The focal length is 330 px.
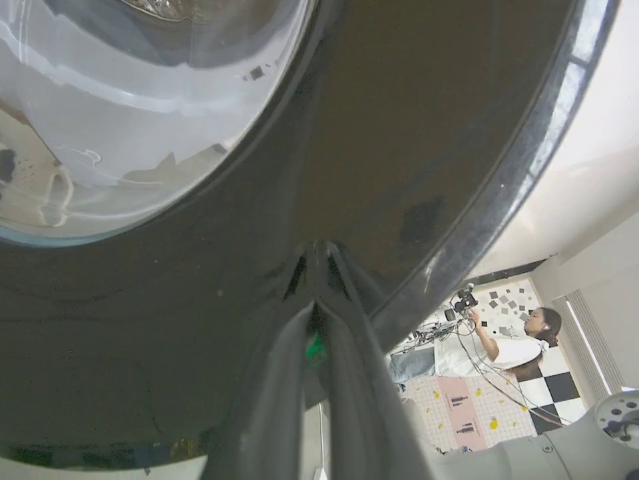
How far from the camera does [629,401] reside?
29.2 cm

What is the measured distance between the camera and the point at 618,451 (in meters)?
0.269

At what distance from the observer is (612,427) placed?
286mm

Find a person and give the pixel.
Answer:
(518, 347)

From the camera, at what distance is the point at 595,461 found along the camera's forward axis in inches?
10.90
